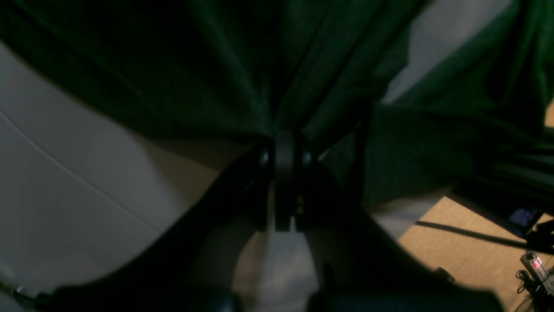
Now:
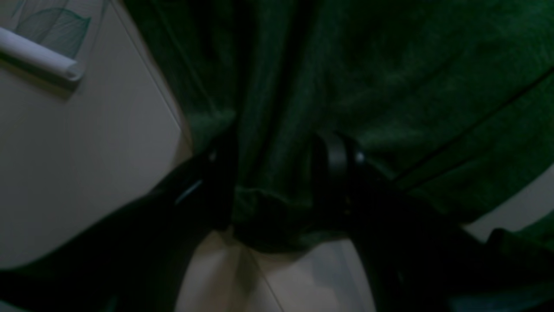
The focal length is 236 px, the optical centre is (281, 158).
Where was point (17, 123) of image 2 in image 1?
out of view
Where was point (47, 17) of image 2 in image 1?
out of view
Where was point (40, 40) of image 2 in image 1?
out of view
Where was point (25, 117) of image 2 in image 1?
out of view
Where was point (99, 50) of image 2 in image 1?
out of view
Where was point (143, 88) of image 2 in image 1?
out of view
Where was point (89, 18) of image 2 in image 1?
out of view
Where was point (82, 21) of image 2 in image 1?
out of view
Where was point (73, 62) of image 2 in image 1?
out of view
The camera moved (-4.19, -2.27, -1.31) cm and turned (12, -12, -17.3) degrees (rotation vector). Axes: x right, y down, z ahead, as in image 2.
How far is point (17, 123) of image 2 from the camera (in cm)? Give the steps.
Match in image 1: out of view, so can't triangulate
Depth by eye ~ 18.6 cm
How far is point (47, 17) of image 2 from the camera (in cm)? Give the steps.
Match in image 1: out of view, so can't triangulate
Depth by eye ~ 17.9 cm
